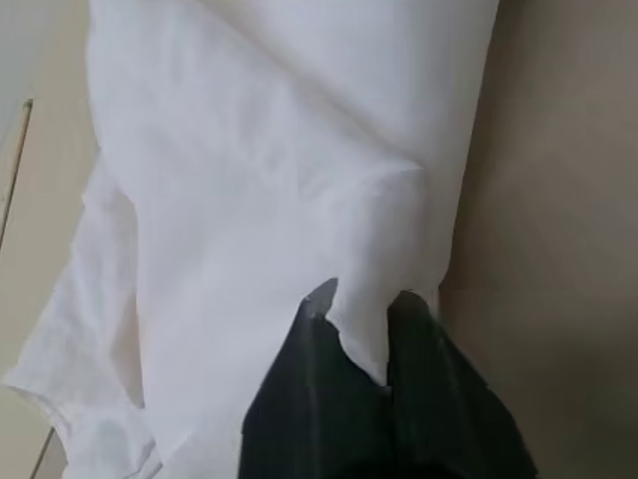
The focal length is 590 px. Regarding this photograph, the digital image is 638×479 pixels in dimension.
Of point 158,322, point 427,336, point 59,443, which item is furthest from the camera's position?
point 59,443

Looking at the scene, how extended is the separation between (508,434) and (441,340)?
1.3 centimetres

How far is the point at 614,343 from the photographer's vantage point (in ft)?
0.315

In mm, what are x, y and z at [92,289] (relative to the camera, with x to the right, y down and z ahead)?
(-95, 21, 245)

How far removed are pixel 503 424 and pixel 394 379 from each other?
13 millimetres

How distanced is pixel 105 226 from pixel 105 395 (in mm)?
68

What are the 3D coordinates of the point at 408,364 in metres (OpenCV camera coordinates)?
(0.010, 0.014, 0.068)

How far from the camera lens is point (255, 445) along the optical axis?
0.206ft

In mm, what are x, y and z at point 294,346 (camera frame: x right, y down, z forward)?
(-3, 13, 70)

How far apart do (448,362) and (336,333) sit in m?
0.013

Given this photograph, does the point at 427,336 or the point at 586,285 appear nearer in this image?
the point at 427,336

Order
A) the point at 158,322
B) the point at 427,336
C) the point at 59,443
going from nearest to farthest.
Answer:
the point at 427,336 → the point at 158,322 → the point at 59,443

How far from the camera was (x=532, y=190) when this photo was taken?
0.109 meters

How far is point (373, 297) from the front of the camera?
0.074 m

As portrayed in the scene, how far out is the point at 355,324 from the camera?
71mm

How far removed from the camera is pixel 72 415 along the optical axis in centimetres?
24.3

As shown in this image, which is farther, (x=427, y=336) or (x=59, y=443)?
(x=59, y=443)

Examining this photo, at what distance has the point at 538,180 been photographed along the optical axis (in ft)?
0.357

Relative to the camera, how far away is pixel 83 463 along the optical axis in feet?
0.749

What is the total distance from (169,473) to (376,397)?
0.403ft

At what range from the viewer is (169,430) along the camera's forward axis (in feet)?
0.553

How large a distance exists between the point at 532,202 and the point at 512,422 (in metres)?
0.053
